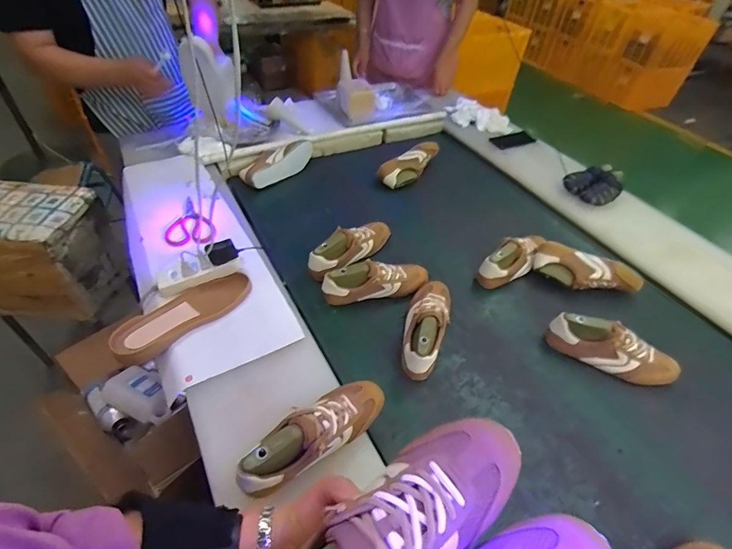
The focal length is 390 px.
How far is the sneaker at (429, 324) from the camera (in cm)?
81.2
